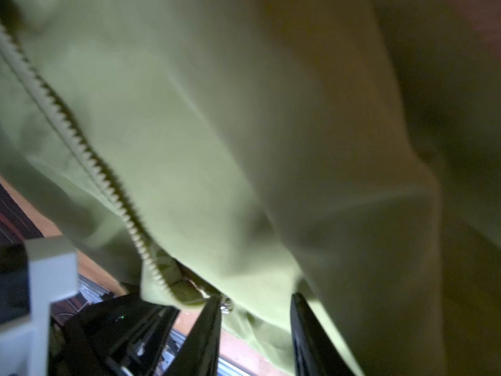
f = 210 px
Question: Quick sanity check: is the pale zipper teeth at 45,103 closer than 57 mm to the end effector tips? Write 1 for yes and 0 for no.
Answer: 0

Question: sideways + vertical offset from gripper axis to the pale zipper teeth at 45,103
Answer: left by 76 mm, up by 78 mm

